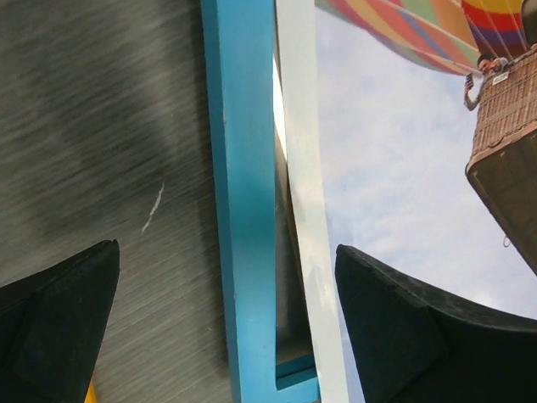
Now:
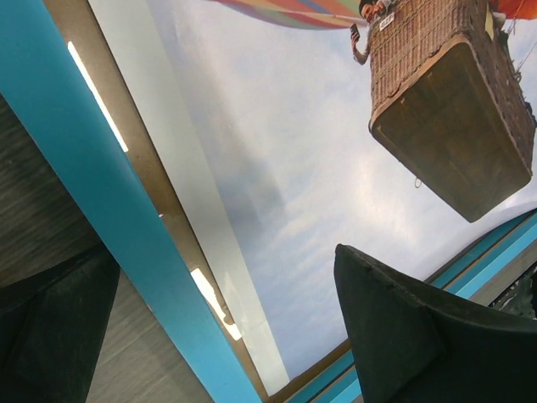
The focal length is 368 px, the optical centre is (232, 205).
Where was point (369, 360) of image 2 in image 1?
on the gripper
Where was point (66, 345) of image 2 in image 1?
on the gripper
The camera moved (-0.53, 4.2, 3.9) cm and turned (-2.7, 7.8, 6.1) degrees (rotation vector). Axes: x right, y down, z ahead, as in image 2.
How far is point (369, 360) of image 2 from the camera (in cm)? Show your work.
Same point in image 1: it moves with the camera, so can't triangulate
Estimated depth ≈ 11.1 cm
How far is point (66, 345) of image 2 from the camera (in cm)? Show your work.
Same point in image 1: it moves with the camera, so can't triangulate
Estimated depth ≈ 10.2 cm
